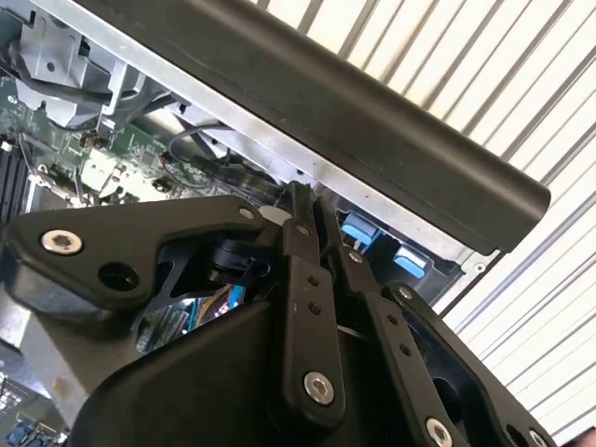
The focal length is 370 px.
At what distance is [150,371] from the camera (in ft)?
0.199

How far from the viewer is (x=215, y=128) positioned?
0.808 feet

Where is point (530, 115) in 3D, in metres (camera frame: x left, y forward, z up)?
(-0.179, 0.280, 0.082)

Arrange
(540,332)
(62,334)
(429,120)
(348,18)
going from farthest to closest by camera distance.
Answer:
(540,332) > (348,18) > (429,120) > (62,334)

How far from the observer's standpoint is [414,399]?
0.071 metres

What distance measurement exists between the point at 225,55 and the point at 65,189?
0.314 meters

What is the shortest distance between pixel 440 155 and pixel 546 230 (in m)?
0.218

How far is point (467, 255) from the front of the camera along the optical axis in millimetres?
169

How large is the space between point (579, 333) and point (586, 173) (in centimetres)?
15.4

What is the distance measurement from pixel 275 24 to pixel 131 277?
12.7 centimetres

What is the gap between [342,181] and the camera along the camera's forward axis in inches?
6.66

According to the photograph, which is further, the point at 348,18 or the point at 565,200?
the point at 565,200

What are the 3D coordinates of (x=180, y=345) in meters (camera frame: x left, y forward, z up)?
(0.022, 0.068, -0.023)

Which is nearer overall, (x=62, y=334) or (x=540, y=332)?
(x=62, y=334)

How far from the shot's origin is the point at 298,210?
13.8 centimetres

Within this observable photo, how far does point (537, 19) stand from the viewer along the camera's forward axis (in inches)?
10.00

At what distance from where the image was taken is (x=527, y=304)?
0.339m

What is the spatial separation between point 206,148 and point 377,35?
17.8 cm

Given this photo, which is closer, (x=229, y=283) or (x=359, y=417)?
(x=359, y=417)

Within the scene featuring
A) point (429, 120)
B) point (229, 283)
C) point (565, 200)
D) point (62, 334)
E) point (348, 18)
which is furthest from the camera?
point (565, 200)

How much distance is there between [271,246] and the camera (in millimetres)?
113

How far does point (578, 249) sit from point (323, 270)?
31.1 centimetres

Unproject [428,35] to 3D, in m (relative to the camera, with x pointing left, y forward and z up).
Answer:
(-0.098, 0.271, 0.138)
